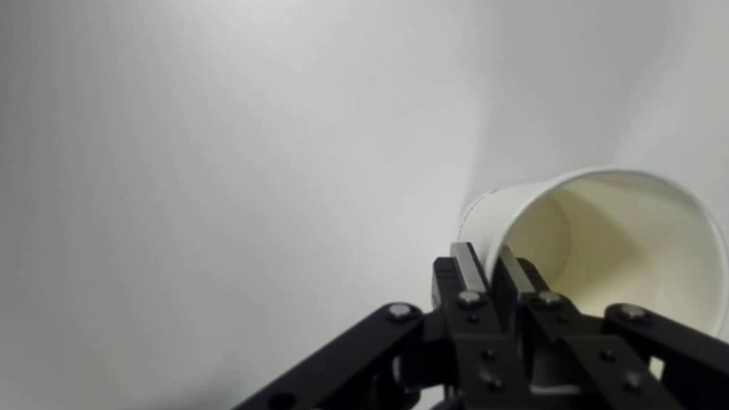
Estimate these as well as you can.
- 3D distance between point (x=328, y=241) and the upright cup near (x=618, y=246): 13cm.
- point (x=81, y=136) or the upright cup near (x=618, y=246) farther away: Point (x=81, y=136).
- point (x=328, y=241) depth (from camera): 25cm.
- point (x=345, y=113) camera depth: 25cm.
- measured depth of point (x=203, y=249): 26cm.
